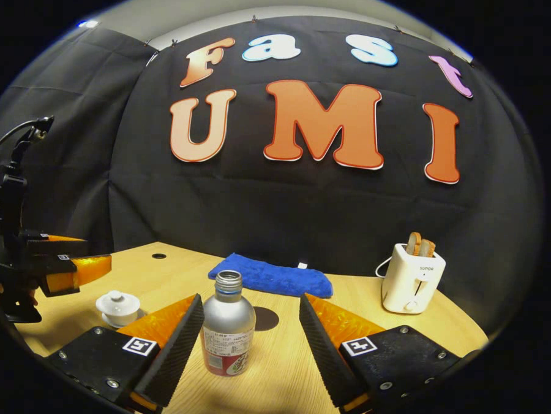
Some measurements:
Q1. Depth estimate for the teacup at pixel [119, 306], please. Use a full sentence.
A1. The teacup at pixel [119, 306] appears at a camera distance of 22 centimetres.

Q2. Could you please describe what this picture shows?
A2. This is a fisheye view of a wooden table with several household items on it, seen between the jaws of a gripper, with a dark curtain and large colourful letters behind.

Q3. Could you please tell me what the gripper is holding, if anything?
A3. Nothing; its jaws are open.

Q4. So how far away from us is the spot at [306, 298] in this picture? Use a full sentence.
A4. The camera is separated from the spot at [306, 298] by 14 centimetres.

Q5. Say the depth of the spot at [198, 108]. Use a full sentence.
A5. Relative to the camera, the spot at [198, 108] sits at a depth of 64 centimetres.

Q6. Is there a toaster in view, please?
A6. Yes, there is a white toaster on the right side of the table.

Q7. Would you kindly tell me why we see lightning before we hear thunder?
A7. We see lightning first because light travels much faster than sound.

